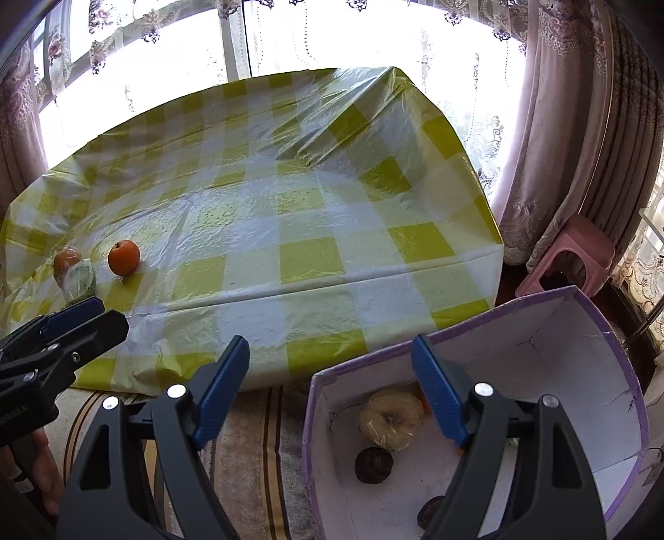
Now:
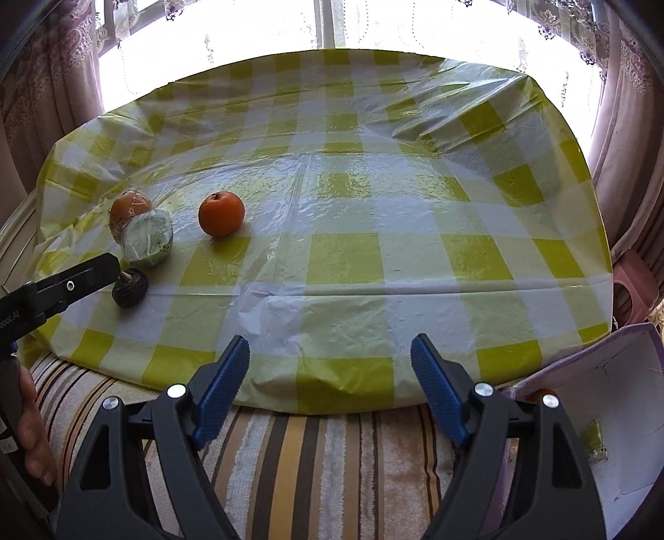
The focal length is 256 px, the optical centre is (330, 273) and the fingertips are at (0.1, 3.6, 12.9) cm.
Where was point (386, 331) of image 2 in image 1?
[214, 332]
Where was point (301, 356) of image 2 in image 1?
[160, 354]
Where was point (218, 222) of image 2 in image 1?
[120, 265]
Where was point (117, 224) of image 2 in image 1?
[58, 275]
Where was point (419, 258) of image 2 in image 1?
[254, 269]
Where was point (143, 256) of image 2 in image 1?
[76, 296]
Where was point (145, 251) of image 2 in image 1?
[77, 293]
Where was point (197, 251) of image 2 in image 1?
[111, 288]
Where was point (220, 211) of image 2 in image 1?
[120, 257]
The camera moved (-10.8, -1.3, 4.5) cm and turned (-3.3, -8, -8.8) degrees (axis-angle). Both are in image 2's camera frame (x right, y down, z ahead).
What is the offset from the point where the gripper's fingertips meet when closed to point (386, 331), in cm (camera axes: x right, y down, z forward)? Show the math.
In image 1: (214, 332)
Lens distortion: too large to triangulate
Depth by eye ≈ 15.7 cm
Right of the camera ≈ 3.5 cm
Down from the camera ≈ 3.7 cm
From the fingertips = (right, down, depth) − fingertips = (3.5, 3.7, 15.7) − (0.1, 3.6, 12.9) = (3.4, 0.1, 2.8) cm
Is that point where the fingertips would close? no
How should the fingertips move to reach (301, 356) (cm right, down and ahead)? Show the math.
In image 1: (160, 354)
Lens distortion: too large to triangulate
Depth by eye ≈ 14.9 cm
Right of the camera ≈ -1.8 cm
Down from the camera ≈ 5.0 cm
From the fingertips = (right, down, depth) − fingertips = (-1.8, 5.0, 14.9) − (0.1, 3.6, 12.9) = (-1.9, 1.4, 2.0) cm
Is that point where the fingertips would close? no
